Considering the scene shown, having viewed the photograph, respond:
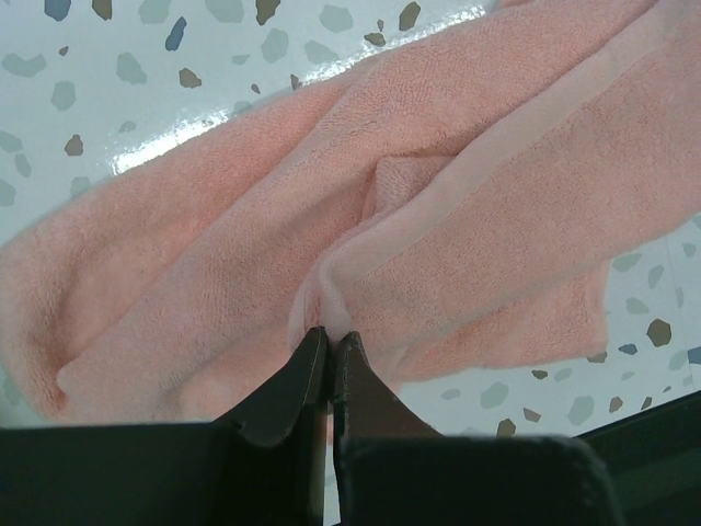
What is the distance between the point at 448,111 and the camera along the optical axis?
0.194 metres

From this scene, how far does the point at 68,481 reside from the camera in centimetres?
3.0

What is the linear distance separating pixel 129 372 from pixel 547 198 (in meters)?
0.221

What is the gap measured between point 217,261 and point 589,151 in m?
0.182

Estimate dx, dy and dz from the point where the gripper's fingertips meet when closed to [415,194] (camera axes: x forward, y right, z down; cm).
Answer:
(4.5, 3.4, -5.7)

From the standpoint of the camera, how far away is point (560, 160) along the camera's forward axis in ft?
0.648

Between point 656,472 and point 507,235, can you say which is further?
point 656,472

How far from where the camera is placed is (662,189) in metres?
0.208

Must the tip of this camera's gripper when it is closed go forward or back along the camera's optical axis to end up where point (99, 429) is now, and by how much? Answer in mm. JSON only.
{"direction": "back", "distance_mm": 115}

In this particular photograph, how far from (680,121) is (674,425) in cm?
19.2

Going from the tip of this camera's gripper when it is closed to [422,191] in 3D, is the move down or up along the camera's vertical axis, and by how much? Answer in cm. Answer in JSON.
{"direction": "up", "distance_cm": 5.8}

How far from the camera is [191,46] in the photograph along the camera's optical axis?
0.201 meters

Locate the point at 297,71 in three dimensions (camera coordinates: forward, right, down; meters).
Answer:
(0.207, -0.029, -0.095)

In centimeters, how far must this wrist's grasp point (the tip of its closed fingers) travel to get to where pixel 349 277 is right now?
3.1

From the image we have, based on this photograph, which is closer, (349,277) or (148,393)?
(349,277)

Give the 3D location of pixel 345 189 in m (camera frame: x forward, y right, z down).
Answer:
(0.199, -0.006, -0.036)

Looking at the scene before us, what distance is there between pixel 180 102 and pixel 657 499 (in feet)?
1.240

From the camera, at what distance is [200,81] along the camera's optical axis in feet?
0.674

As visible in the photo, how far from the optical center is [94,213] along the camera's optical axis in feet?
0.675

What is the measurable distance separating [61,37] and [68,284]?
0.117 meters

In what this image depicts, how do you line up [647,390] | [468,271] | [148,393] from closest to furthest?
1. [468,271]
2. [148,393]
3. [647,390]

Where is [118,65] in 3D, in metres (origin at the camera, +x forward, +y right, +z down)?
(0.201, -0.114, -0.096)

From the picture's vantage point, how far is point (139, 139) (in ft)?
0.690

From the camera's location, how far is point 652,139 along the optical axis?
0.660ft

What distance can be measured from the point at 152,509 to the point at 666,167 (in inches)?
9.84

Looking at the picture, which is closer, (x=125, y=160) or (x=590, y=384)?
(x=125, y=160)

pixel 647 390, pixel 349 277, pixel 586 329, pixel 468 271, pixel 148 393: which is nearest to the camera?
pixel 349 277
